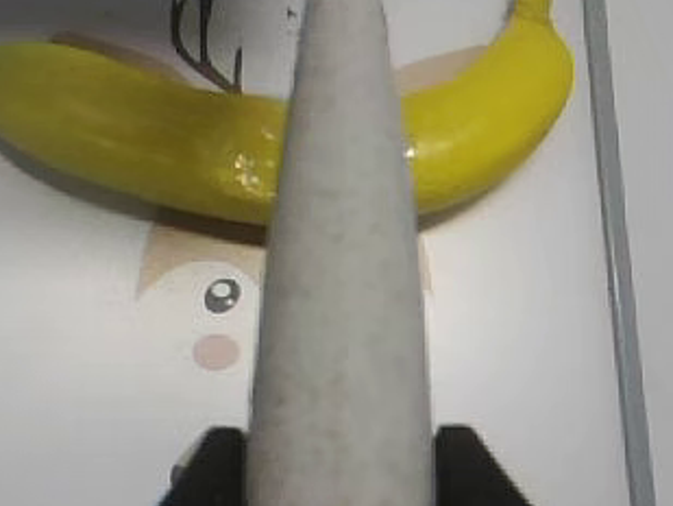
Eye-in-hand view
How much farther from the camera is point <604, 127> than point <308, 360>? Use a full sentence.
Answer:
The additional distance from the camera to point <604, 127>, beyond point <308, 360>, is 9.6 inches.
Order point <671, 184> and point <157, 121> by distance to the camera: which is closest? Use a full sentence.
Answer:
Of point <671, 184> and point <157, 121>, the lower depth value goes to point <157, 121>.
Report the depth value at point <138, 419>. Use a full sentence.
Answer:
In this image, the depth of point <138, 419> is roughly 11.9 inches.
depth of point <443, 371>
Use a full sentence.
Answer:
Point <443, 371> is at a depth of 12.5 inches.
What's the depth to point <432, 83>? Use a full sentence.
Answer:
Point <432, 83> has a depth from the camera of 13.3 inches.
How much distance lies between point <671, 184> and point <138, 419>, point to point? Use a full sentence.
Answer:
From point <671, 184> to point <138, 419> it is 7.2 inches.
